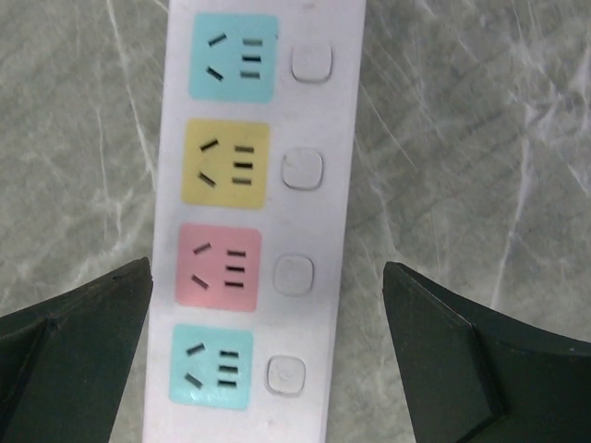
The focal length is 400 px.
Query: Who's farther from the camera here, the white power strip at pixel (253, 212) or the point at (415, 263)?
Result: point at (415, 263)
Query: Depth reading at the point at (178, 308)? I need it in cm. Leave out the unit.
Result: 16.4
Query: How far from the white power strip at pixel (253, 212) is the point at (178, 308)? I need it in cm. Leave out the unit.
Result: 5.1
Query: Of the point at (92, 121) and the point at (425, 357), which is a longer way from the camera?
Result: point at (92, 121)
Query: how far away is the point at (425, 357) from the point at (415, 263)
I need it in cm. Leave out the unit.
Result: 8.5
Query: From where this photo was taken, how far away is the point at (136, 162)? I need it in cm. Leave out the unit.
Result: 19.2
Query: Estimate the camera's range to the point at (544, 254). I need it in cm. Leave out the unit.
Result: 18.5
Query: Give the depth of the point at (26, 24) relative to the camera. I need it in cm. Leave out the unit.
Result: 19.0
